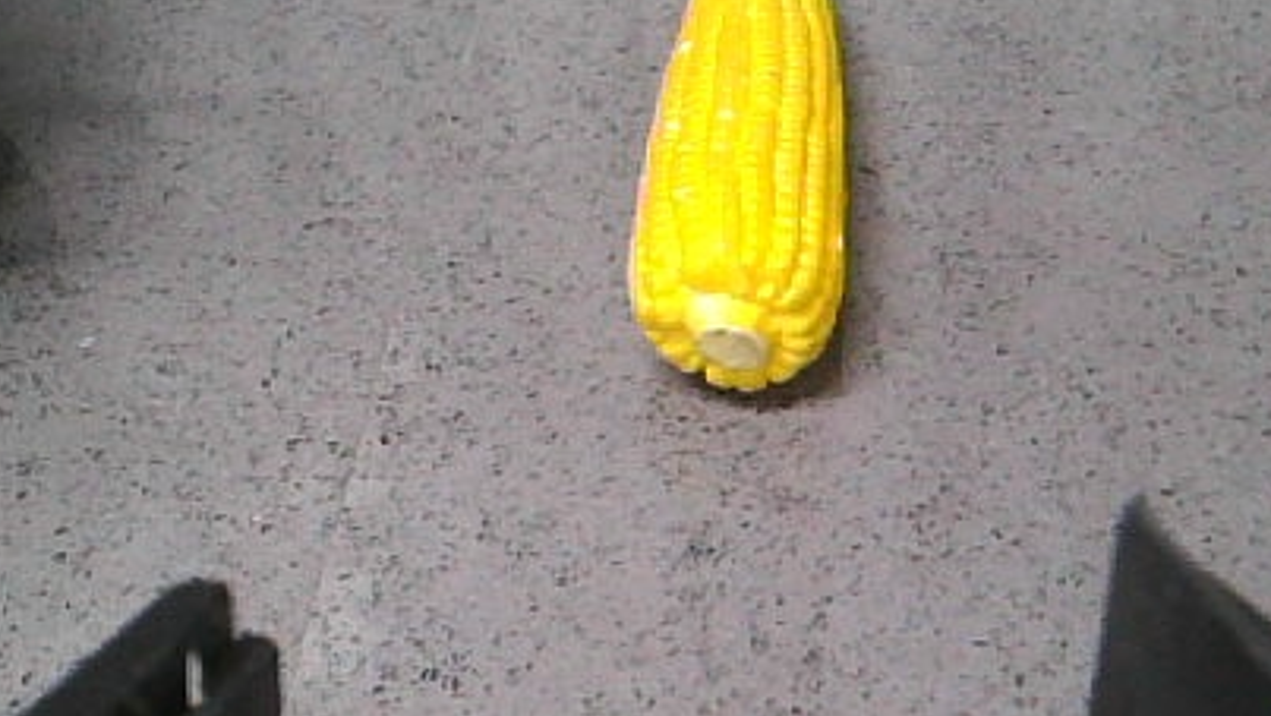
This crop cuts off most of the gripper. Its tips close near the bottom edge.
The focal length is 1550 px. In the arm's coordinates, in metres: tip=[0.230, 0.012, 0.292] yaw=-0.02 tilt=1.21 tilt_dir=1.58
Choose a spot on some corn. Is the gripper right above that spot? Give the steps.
Corn: pixel (745, 149)
Going straight down, the gripper lands: below the image
Gap right in the image ≈ 0.007 m
Gap up in the image ≈ 0.230 m
Image right, in the arm's axes = (cos(yaw), sin(yaw)) = (cos(-0.02), sin(-0.02)) = (1.000, -0.020)
Image up, in the arm's axes = (-sin(yaw), cos(yaw)) = (0.020, 1.000)
Move = gap right · image right + gap up · image up = 0.007 · (1.000, -0.020) + 0.230 · (0.020, 1.000) = (0.012, 0.230) m
New position = tip + move = (0.230, 0.012) + (0.012, 0.230) = (0.242, 0.242) m
Length of the move = √(0.012² + 0.230²) = 0.230 m
Lined up (within 0.02 m)? 0.230 ≥ 0.02, so no
